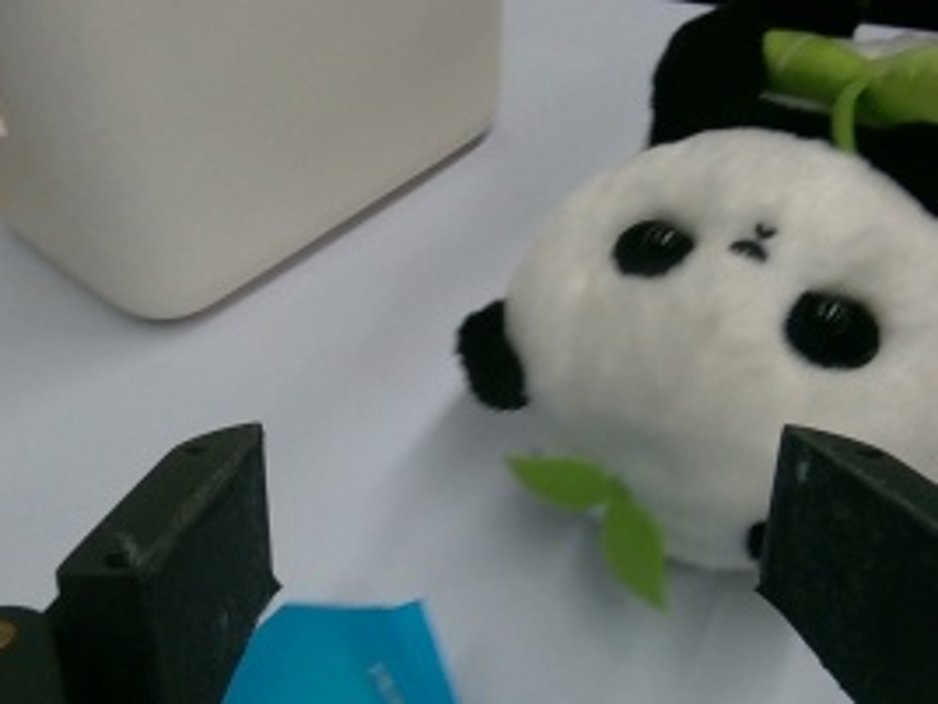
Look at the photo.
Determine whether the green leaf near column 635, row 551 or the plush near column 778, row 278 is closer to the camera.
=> the plush
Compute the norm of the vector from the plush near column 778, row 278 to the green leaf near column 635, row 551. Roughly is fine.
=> 3 inches
